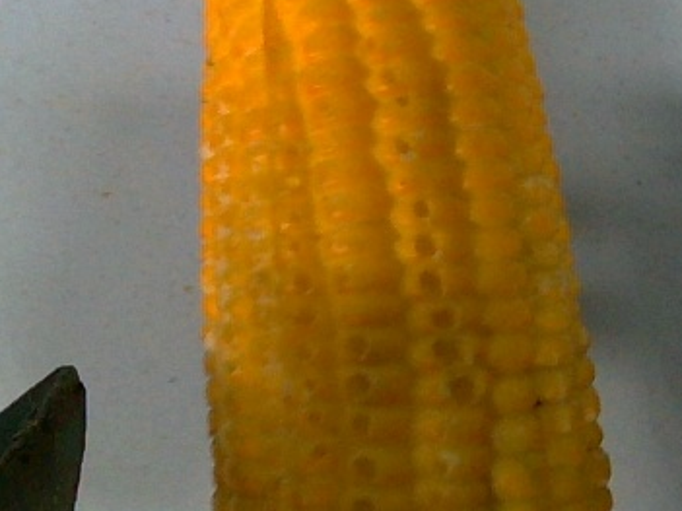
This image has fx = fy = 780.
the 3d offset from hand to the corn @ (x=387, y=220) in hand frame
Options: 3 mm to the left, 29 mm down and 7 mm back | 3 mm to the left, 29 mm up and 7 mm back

3 mm to the left, 29 mm up and 7 mm back

